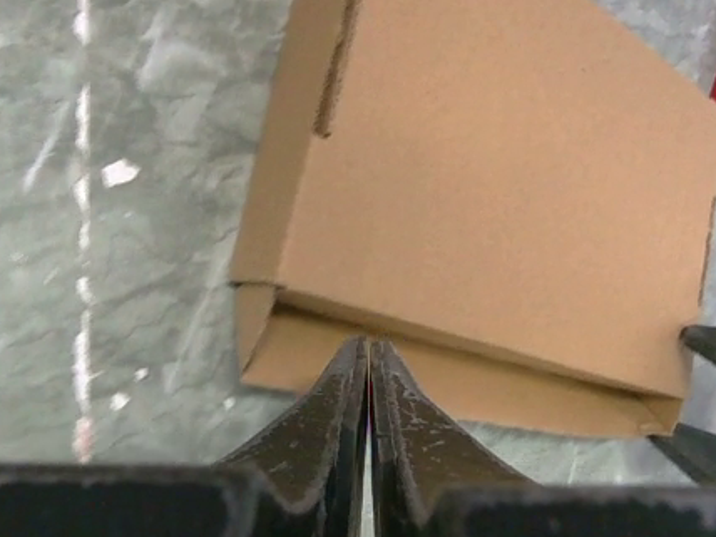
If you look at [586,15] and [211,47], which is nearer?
[211,47]

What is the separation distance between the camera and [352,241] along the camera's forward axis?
17.7cm

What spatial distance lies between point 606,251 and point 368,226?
105mm

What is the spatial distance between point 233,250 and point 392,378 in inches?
3.19

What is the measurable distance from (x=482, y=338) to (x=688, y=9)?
0.24 meters

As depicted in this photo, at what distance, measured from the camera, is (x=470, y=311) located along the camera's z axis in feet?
0.66

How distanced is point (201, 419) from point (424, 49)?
0.12 metres

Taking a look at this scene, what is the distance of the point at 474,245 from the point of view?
0.660ft

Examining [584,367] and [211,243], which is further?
[584,367]

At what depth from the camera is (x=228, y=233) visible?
191 millimetres

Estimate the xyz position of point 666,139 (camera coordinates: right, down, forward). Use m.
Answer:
(0.124, -0.051, 0.259)

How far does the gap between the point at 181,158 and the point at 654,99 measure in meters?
0.18

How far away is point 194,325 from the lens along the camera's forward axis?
0.18 m

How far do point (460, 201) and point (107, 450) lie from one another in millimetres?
121

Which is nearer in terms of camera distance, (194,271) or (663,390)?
(194,271)

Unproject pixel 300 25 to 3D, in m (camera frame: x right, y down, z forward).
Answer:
(-0.017, -0.071, 0.193)

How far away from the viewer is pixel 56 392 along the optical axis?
16.5 centimetres

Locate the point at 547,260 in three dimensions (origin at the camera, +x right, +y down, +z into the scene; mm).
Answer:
(64, -3, 220)

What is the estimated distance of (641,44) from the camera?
25.0cm

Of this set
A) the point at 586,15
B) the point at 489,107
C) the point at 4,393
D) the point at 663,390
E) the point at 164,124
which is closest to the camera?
the point at 4,393

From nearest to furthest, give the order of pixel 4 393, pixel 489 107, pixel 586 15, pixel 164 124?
pixel 4 393 < pixel 164 124 < pixel 489 107 < pixel 586 15

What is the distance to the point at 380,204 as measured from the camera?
0.595 feet

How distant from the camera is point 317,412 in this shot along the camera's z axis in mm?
108
